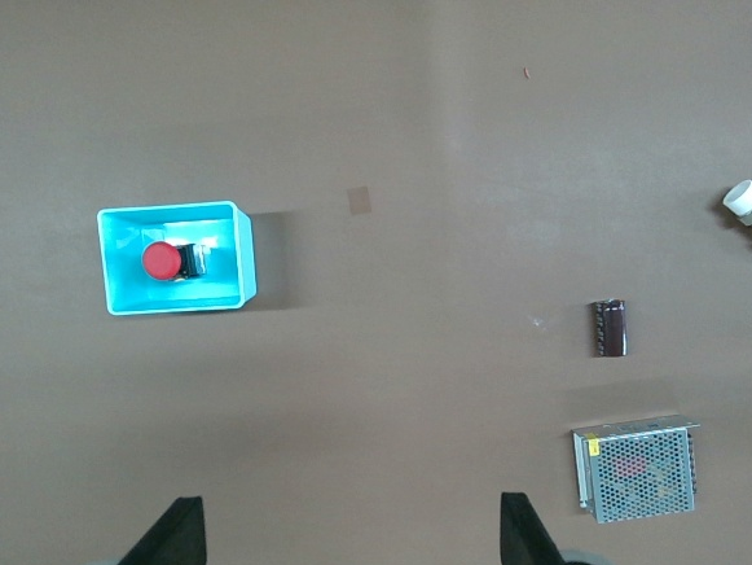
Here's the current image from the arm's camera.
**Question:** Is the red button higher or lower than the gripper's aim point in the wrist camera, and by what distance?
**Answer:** Nudge it 3.5 inches up.

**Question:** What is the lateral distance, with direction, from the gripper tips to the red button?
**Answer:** Maybe 8.6 inches left.

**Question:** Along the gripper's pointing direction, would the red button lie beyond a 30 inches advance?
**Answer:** No

